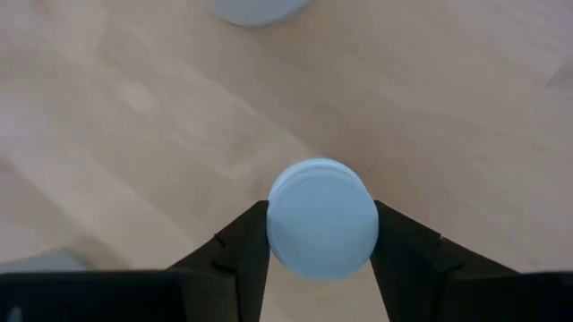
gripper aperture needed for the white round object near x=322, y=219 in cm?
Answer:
3.4 centimetres
